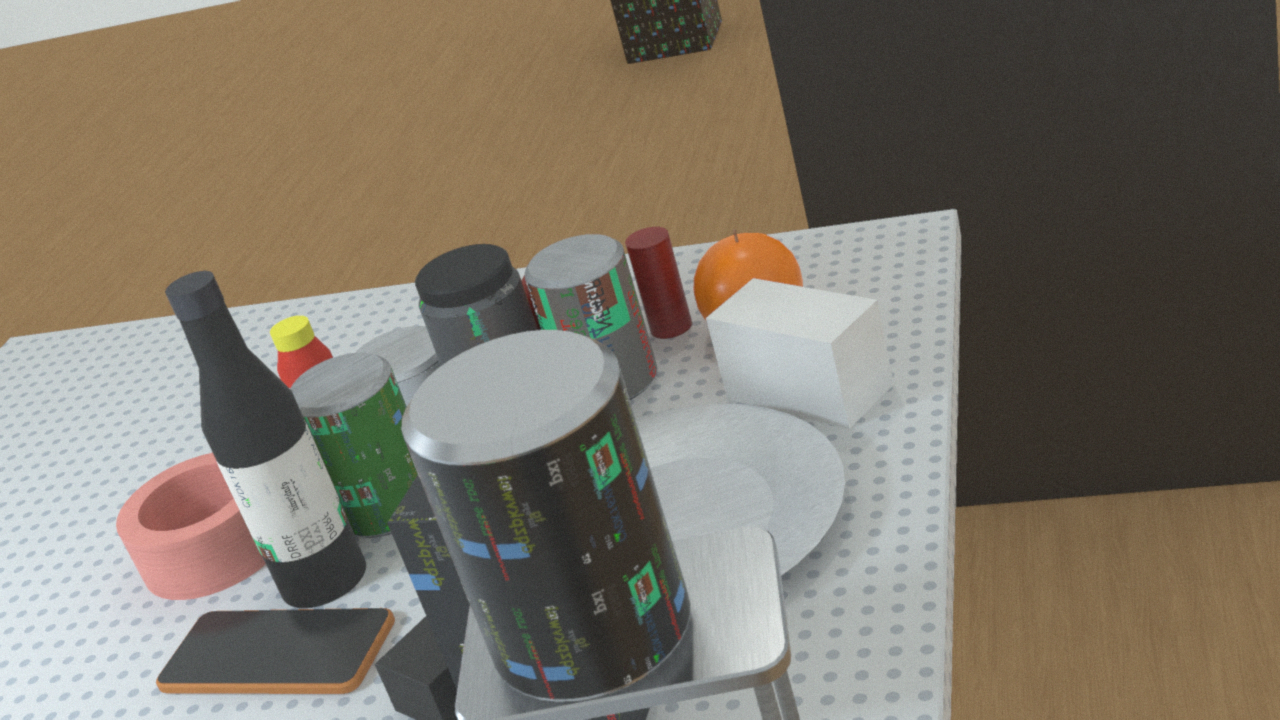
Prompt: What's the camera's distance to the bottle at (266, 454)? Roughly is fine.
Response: It's roughly 939mm from the lens.

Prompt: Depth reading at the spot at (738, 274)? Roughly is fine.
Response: Estimated at 1104mm.

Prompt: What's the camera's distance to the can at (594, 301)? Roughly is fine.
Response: 1070mm, roughly.

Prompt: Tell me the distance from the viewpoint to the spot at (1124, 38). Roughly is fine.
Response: That's 1786mm.

